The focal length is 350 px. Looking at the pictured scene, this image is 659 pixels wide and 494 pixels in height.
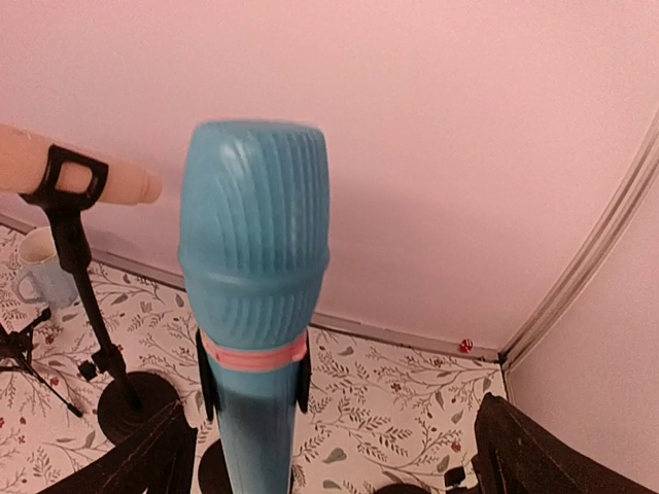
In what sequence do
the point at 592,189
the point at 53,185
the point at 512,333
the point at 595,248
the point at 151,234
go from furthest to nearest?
the point at 512,333 > the point at 151,234 > the point at 595,248 > the point at 592,189 > the point at 53,185

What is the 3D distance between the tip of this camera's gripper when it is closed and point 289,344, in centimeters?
2.8

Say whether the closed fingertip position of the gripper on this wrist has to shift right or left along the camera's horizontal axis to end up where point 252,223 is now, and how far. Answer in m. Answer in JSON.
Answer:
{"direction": "left", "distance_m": 0.020}

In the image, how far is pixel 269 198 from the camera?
8.2 centimetres

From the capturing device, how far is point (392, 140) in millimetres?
393

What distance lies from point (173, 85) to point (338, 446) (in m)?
0.496

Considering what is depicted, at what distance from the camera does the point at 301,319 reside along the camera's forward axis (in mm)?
101

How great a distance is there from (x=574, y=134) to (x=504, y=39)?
14.9 centimetres

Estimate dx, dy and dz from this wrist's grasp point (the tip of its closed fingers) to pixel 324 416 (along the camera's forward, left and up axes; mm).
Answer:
(330, 9, -172)

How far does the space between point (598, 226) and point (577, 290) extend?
4.29 inches

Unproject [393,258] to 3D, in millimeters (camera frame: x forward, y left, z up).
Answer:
(494, -90, -20)

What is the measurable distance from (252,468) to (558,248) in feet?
1.630

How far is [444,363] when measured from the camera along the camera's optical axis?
53.0 cm

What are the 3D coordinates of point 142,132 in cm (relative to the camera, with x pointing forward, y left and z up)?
(41.9, 25.8, 15.5)

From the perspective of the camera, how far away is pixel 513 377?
1.864 feet

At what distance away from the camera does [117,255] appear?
563mm

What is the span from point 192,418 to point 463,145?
0.468m

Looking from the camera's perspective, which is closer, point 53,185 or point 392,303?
point 53,185

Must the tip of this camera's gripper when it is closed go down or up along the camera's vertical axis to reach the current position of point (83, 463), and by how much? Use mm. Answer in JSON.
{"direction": "down", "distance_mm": 205}

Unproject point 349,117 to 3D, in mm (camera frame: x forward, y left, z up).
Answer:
(384, -22, 145)

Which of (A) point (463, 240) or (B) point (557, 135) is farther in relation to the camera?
(A) point (463, 240)

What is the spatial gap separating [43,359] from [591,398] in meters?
0.770

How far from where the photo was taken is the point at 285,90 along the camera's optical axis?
0.372m

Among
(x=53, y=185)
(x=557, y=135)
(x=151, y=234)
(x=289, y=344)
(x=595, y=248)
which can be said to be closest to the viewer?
(x=289, y=344)

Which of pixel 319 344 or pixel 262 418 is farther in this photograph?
pixel 319 344

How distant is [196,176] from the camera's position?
3.25 inches

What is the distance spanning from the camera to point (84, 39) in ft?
1.112
